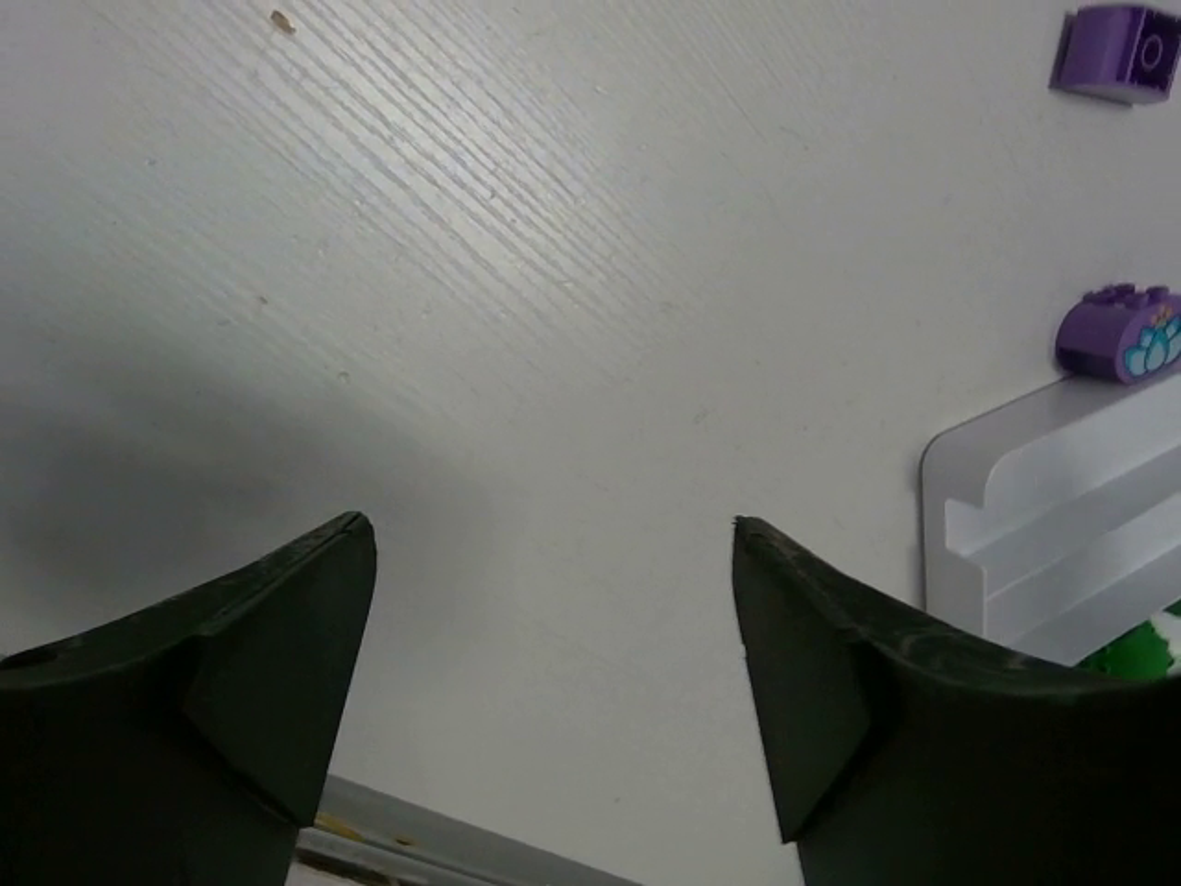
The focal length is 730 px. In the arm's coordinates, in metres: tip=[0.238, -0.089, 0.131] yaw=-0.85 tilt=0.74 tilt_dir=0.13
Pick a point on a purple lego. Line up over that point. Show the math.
Purple lego: pixel (1117, 336)
Where the gripper would land: (410, 410)
Gap right in the image ≈ 0.342 m
Gap up in the image ≈ 0.010 m
Image right, in the arm's axes = (cos(yaw), sin(yaw)) = (cos(-0.85), sin(-0.85)) = (0.660, -0.751)
Image up, in the arm's axes = (-sin(yaw), cos(yaw)) = (0.751, 0.660)
Move = gap right * image right + gap up * image up = 0.342 * (0.660, -0.751) + 0.010 * (0.751, 0.660) = (0.233, -0.250) m
Goal = tip + move = (0.238, -0.089) + (0.233, -0.250) = (0.471, -0.339) m
Length of the move = sqrt(0.233^2 + (-0.250)^2) = 0.342 m
Already lined up (within 0.02 m)? 0.342 >= 0.02, so no
